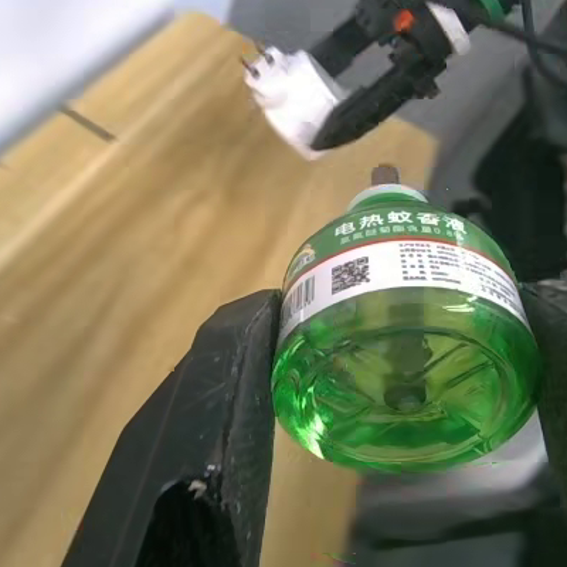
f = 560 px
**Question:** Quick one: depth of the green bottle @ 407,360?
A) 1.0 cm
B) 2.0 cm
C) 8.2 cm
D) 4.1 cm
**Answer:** C

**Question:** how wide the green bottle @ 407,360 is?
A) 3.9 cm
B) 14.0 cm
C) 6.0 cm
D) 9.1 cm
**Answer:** A

